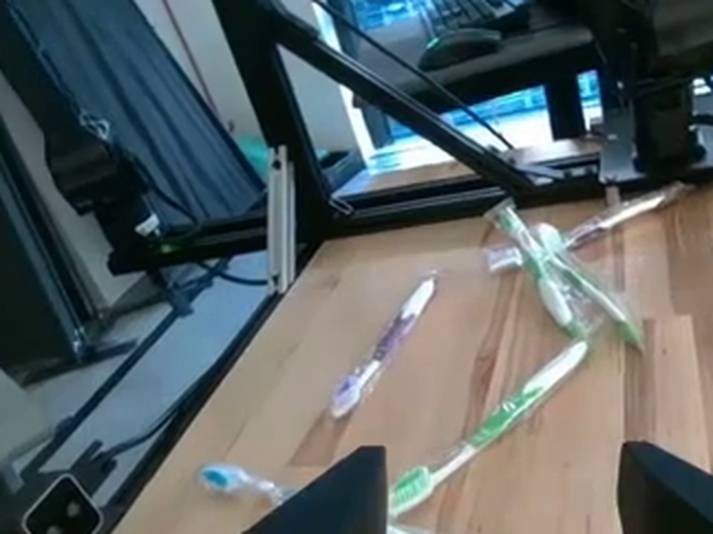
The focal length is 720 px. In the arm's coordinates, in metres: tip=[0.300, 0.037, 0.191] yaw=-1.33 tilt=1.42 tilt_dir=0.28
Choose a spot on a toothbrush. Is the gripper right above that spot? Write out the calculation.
Toothbrush: pixel (356, 382)
Going straight down, the gripper lands: below the picture
Gap right in the picture: about -0.124 m
Gap up in the picture: about 0.342 m
Picture right, in the arm's axes = (cos(yaw), sin(yaw)) = (cos(-1.33), sin(-1.33)) = (0.238, -0.971)
Picture up, in the arm's axes = (-sin(yaw), cos(yaw)) = (0.971, 0.238)
Move = gap right * picture right + gap up * picture up = -0.124 * (0.238, -0.971) + 0.342 * (0.971, 0.238) = (0.303, 0.202) m
Target = tip + move = (0.300, 0.037) + (0.303, 0.202) = (0.603, 0.239) m
Length of the move = sqrt(0.303^2 + 0.202^2) = 0.364 m
Lined up (within 0.02 m)? 0.364 >= 0.02, so no
